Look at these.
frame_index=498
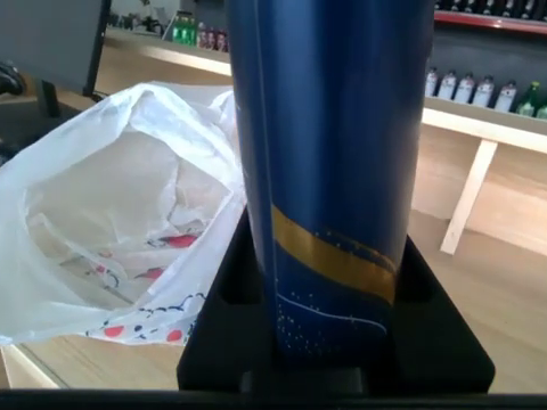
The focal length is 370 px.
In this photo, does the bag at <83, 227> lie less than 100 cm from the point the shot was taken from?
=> Yes
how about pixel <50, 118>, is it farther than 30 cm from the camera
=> Yes
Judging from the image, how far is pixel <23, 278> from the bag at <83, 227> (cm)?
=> Around 8.8 cm
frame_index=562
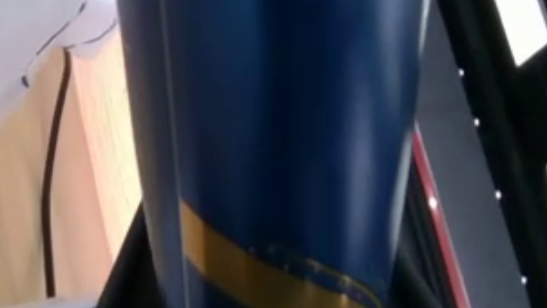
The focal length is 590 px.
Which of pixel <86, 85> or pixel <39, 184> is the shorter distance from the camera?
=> Pixel <39, 184>
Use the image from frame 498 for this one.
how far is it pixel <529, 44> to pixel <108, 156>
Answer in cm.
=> Around 205.2 cm
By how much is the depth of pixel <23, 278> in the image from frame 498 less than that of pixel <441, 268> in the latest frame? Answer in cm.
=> 185.2 cm
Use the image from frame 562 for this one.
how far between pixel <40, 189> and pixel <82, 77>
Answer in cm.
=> Around 19.6 cm
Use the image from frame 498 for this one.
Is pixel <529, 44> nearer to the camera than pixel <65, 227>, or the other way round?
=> Pixel <65, 227>
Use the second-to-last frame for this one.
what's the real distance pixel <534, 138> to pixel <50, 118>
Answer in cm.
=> Around 82.5 cm
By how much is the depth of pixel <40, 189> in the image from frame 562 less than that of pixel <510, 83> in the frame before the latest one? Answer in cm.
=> 140.3 cm
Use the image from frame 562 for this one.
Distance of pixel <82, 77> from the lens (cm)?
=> Around 51.8 cm
